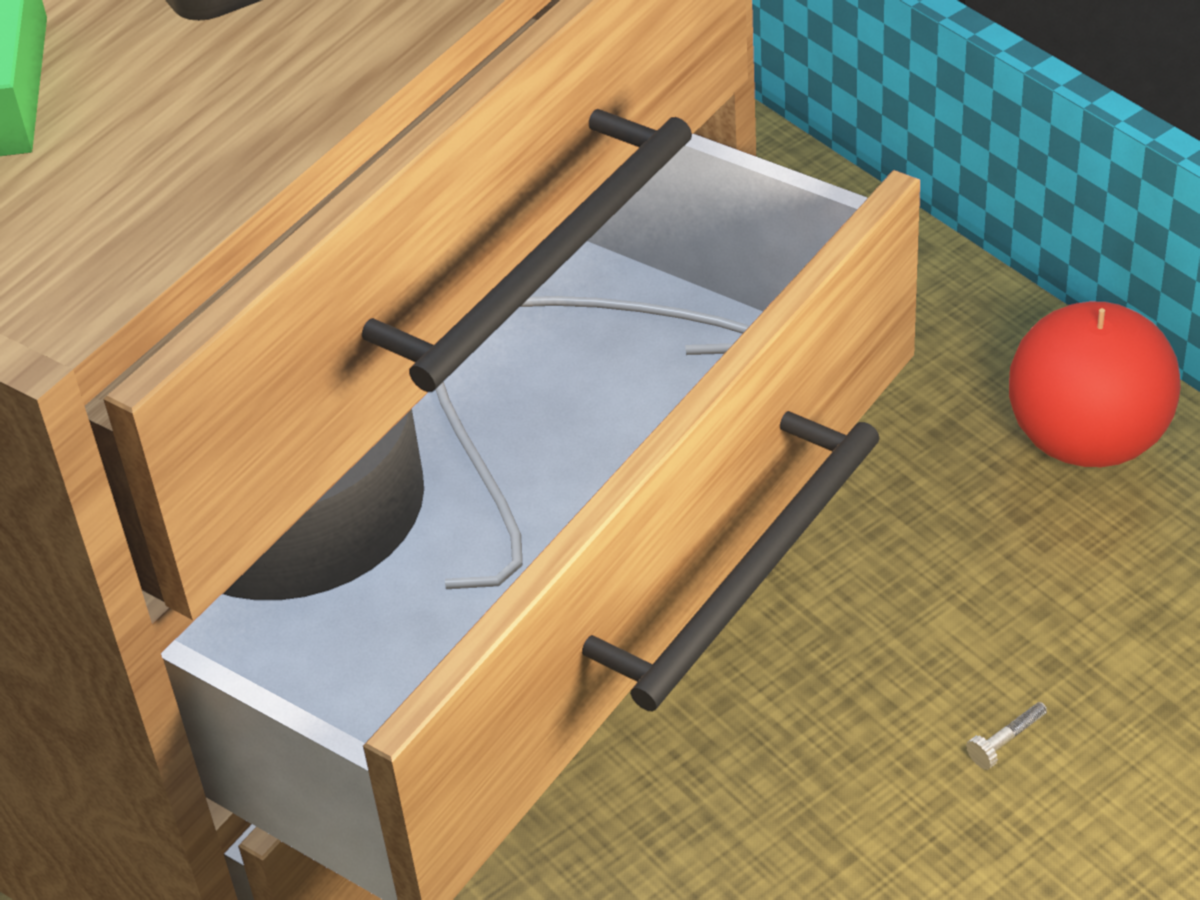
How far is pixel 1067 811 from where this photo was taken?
3.205ft

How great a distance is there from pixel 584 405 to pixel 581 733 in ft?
0.58

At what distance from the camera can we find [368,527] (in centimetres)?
90.7

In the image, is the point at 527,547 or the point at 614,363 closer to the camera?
the point at 527,547

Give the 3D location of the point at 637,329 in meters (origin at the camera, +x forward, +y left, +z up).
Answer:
(1.009, -0.016, 0.051)

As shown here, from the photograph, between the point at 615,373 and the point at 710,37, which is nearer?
the point at 710,37

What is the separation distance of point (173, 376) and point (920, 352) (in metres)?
0.55

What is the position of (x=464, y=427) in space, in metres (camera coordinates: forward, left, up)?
(0.974, 0.056, 0.009)

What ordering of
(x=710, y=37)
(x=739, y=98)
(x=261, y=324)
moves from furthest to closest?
(x=739, y=98)
(x=710, y=37)
(x=261, y=324)

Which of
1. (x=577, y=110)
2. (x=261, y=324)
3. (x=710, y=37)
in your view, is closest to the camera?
(x=261, y=324)

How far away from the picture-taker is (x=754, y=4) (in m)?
1.32

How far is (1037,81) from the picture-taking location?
1.16 metres

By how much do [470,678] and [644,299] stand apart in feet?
0.99

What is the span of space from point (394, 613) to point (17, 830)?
0.17 m

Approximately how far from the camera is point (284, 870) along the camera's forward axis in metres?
0.87

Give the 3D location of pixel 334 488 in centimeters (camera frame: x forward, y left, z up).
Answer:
(88.7, 9.9, -1.4)

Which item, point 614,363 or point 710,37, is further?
point 614,363

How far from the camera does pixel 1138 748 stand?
99.7cm

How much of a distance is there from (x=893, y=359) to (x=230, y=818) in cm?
32.7

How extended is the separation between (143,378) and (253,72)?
13.0cm

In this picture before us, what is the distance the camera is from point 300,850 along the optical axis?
83.2 centimetres

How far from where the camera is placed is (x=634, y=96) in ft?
2.86

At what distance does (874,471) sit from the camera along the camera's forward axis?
112.1 centimetres
